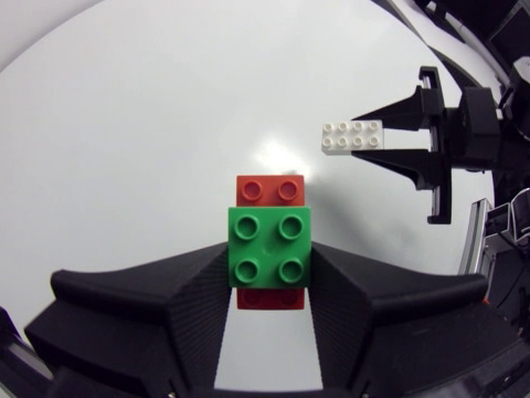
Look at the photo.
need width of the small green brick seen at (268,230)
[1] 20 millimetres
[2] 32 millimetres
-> 2
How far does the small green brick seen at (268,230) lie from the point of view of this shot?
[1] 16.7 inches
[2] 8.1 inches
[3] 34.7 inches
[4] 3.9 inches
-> 4
